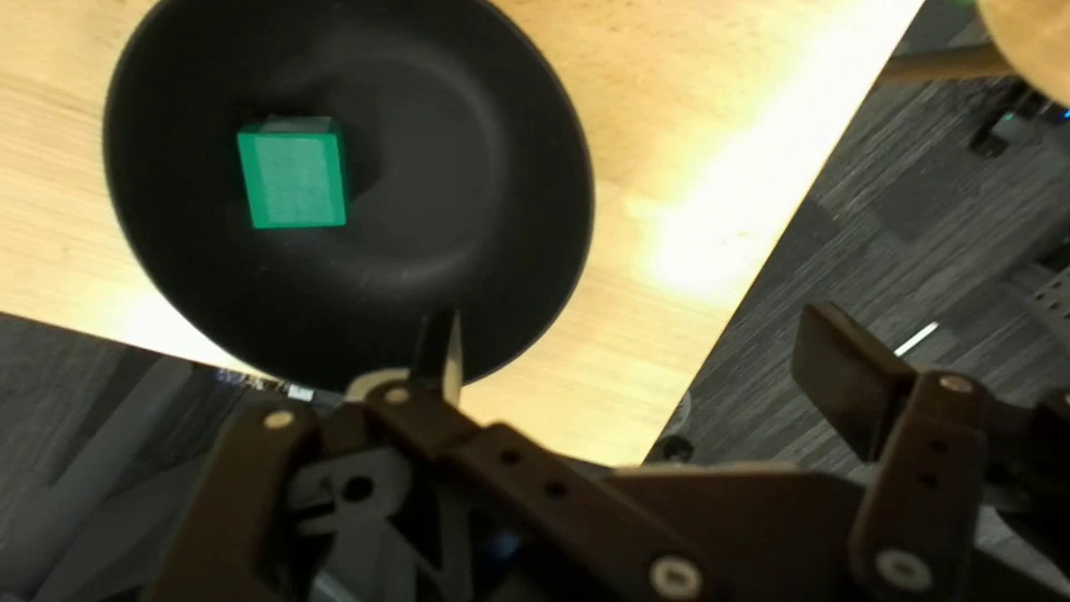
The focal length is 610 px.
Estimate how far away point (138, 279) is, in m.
0.304
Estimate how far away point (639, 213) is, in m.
0.298
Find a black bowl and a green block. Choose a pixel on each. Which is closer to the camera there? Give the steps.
Black bowl: at (418, 176), depth ≈ 28.2 cm
Green block: at (298, 176), depth ≈ 25.0 cm
Compare the depths: 25.0 < 28.2
Answer: green block
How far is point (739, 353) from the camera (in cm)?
145.1
